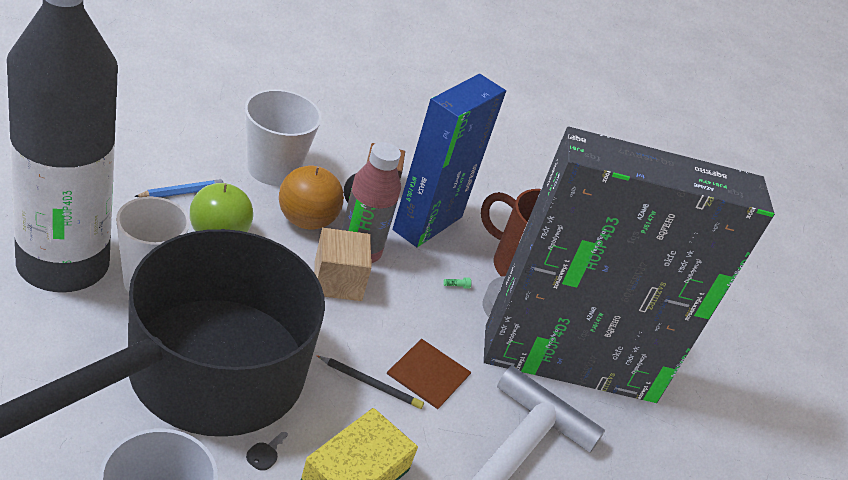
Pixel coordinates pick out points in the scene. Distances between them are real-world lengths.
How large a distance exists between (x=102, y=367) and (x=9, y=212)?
0.324m

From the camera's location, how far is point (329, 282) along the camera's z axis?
1.018 meters

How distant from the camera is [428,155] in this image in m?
1.052

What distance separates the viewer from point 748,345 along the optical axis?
113.6 cm

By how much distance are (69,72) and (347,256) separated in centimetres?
33.2

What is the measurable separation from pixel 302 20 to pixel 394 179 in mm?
500

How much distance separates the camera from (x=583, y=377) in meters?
1.016

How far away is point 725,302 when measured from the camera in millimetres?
1183

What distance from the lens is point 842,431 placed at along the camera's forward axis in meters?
1.068

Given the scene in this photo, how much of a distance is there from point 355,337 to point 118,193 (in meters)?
0.309

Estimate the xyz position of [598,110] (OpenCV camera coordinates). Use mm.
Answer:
(253, -188, 1440)

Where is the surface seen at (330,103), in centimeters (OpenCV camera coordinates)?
(-12.2, -17.8, 129.2)

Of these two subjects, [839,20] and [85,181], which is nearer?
[85,181]

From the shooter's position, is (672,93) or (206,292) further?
(672,93)

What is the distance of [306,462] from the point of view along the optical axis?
2.751 ft

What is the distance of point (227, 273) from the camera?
3.169ft

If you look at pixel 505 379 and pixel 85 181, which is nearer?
pixel 85 181
